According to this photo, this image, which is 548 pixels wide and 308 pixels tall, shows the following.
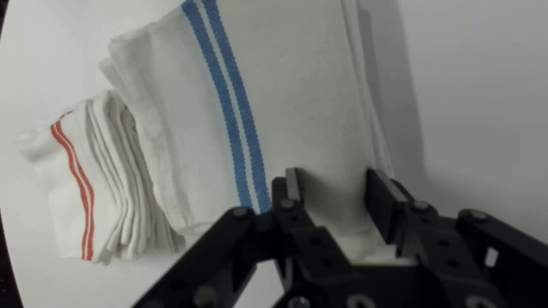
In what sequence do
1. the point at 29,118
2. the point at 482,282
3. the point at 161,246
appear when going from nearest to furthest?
the point at 482,282
the point at 161,246
the point at 29,118

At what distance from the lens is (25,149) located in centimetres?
33.1

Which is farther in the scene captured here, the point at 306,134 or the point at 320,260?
the point at 306,134

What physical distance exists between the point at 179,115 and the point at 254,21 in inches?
3.15

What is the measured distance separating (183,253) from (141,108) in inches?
5.99

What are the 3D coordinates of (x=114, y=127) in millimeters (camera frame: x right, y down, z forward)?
(-128, -22, 254)

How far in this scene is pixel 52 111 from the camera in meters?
0.37

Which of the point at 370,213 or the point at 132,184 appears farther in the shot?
the point at 132,184

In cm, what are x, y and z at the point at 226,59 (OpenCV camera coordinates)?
(-2.7, -5.5, 18.1)

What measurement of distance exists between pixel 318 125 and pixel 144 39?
0.12m

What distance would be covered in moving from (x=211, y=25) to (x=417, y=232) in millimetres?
147

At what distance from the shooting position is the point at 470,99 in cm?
15.7

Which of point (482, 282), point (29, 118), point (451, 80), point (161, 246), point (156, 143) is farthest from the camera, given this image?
point (29, 118)

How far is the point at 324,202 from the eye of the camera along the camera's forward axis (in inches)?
6.55

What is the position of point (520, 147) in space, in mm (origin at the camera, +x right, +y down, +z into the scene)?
(119, -3, 151)

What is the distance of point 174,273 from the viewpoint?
3.49 inches

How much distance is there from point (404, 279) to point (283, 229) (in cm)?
4.2

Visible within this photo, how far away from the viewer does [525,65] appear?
144mm

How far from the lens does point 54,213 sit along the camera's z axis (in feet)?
1.15

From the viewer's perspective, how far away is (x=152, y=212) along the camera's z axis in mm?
269

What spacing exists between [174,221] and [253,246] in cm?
12.9

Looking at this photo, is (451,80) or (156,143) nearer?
(451,80)

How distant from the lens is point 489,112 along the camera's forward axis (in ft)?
0.51
